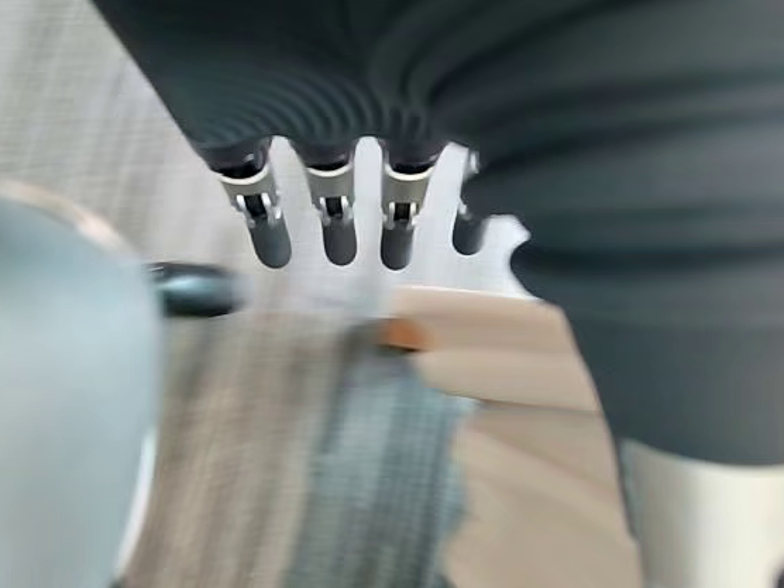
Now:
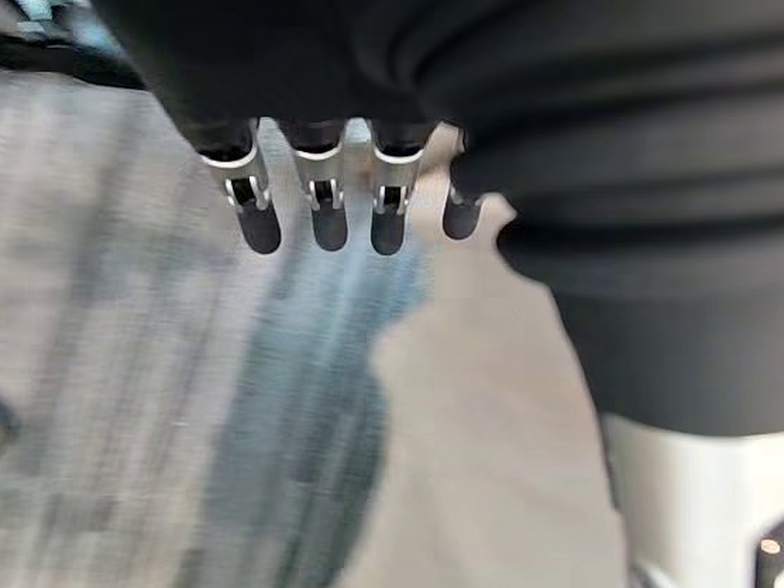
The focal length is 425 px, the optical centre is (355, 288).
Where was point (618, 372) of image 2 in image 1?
on the gripper
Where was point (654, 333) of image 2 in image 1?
on the gripper
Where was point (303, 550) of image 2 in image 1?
out of view
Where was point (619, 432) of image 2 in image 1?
on the gripper
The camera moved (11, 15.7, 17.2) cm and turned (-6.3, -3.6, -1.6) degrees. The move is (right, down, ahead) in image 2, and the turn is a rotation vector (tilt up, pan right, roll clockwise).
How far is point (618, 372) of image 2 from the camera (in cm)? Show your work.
Same point in image 1: it moves with the camera, so can't triangulate
Estimated depth ≈ 6.9 cm
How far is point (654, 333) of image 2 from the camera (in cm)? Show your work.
Same point in image 1: it moves with the camera, so can't triangulate
Estimated depth ≈ 6.1 cm
